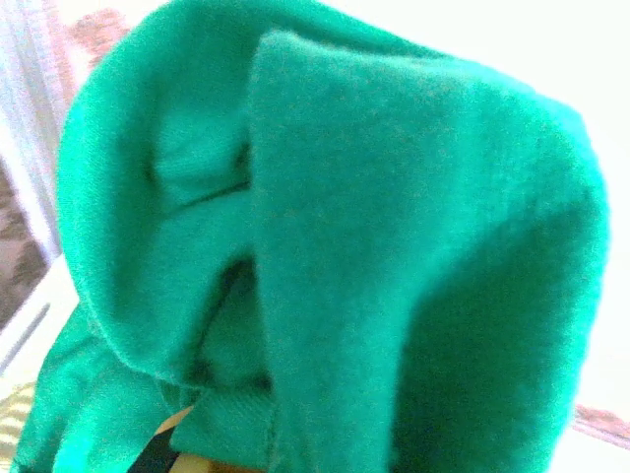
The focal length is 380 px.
[INFO] the spot at 55,25 depth estimate: 28.6cm.
[INFO] the spot at 435,24 distance to camera: 23.4cm.
[INFO] measured distance the spot at 55,25 to the spot at 595,74: 37.7cm.
[INFO] the spot at 595,74 camera distance: 23.5cm.
[INFO] the spot at 21,365 depth (from camera): 37.8cm.
[INFO] more distant: the spot at 211,429 or the spot at 18,58: The spot at 18,58.
